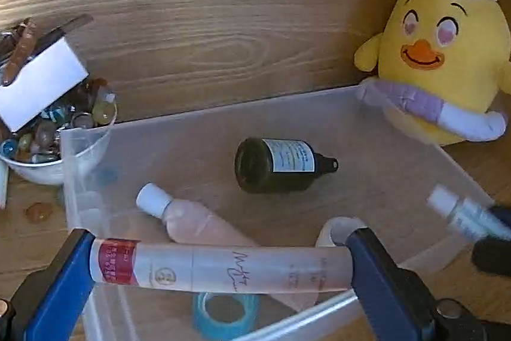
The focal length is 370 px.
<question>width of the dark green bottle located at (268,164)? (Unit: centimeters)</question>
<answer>3.8 cm</answer>
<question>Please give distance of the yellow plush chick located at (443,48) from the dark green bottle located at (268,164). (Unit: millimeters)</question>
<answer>206 mm</answer>
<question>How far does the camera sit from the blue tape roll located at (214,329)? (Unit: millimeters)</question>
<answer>191 mm</answer>
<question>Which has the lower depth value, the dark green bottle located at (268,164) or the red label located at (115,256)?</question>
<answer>the red label</answer>
